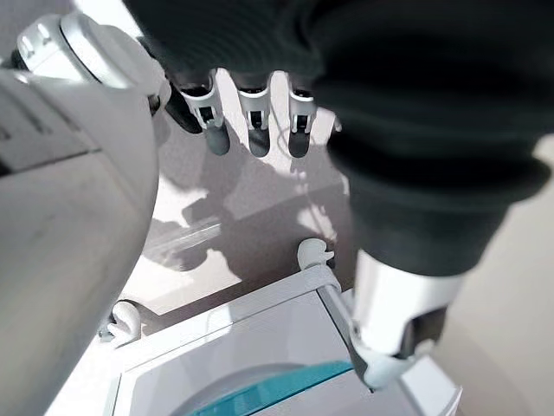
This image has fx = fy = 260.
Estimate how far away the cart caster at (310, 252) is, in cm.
75.4
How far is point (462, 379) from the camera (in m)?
0.632
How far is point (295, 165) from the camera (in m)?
0.702
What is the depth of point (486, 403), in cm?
57.4
